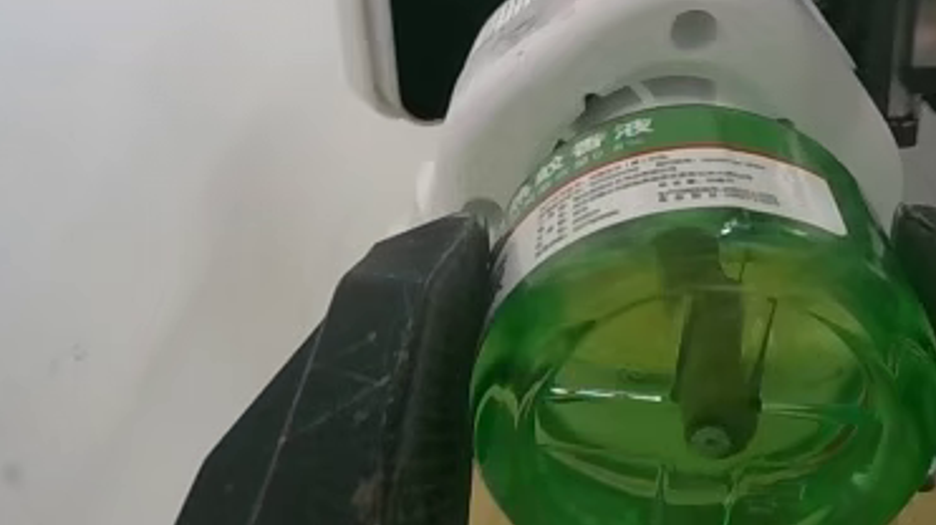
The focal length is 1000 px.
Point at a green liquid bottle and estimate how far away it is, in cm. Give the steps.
Pixel: (707, 382)
Endpoints: (483, 350), (934, 350)
Size in the image = 934 - 483 = 451 px
Real size ≈ 3.8 cm
Depth = focal length · real size / size in the image = 1000 · 3.8 / 451 = 8.4 cm
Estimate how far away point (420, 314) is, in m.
0.07
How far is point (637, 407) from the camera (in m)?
0.09
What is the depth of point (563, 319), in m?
0.08
